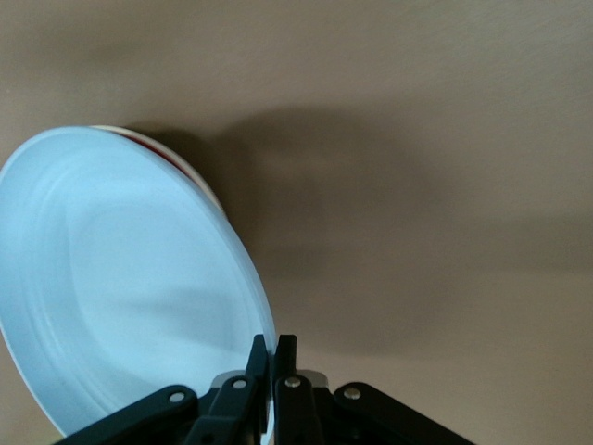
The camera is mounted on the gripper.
1. Point to a pale blue plate.
(120, 287)
2. From where the camera sits, does point (308, 287) lie nearer than point (12, 190)? (Y/N)
N
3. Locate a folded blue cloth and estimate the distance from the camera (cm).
There isn't a folded blue cloth in this view.
4. What's the depth to point (60, 334)? Reply in plain English.
About 23.3 centimeters from the camera.
